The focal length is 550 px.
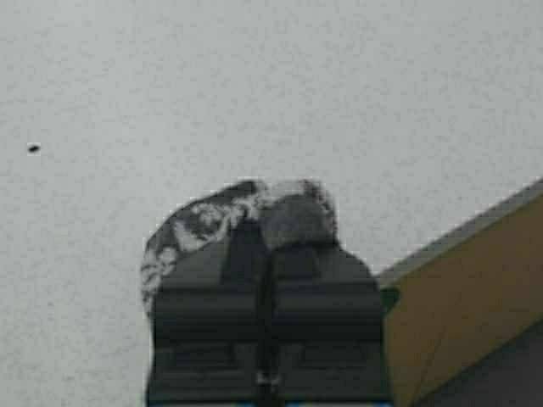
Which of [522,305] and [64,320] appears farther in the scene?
[522,305]

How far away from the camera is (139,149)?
0.468m

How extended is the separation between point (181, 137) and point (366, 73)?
175 mm

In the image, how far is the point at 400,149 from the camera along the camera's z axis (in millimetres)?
448

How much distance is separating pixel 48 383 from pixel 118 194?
15.0 cm

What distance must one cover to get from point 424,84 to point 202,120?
19.8 cm

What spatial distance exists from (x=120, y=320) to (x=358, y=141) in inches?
9.11

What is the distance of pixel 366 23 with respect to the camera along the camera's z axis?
1.750 ft

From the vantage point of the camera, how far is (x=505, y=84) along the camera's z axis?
478 millimetres

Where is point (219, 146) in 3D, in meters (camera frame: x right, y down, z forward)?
(-0.064, -0.038, 0.463)

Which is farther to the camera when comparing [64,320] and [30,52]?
[30,52]

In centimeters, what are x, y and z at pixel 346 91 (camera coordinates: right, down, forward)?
(4.5, -8.9, 48.7)

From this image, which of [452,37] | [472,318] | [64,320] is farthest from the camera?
[472,318]

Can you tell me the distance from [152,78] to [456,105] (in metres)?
0.278

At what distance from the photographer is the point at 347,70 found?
1.642 ft

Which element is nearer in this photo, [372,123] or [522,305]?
[372,123]

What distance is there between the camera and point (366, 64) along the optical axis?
0.503 metres

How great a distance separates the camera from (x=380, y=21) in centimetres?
53.4

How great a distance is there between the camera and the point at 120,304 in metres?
0.391

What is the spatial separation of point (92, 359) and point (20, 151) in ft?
0.688

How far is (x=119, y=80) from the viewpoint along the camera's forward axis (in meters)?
0.515

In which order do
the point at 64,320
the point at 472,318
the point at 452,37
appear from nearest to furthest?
1. the point at 64,320
2. the point at 452,37
3. the point at 472,318

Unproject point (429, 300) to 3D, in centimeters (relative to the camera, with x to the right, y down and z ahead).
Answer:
(13.4, 10.9, 54.6)
